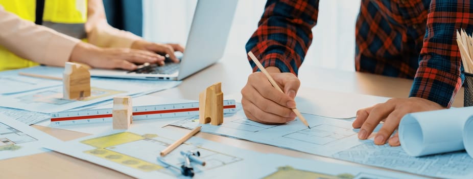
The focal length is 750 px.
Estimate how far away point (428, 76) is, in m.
1.225
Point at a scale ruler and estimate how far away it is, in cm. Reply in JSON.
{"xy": [136, 113], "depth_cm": 121.7}
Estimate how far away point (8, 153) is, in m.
1.041
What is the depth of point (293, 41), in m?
1.491
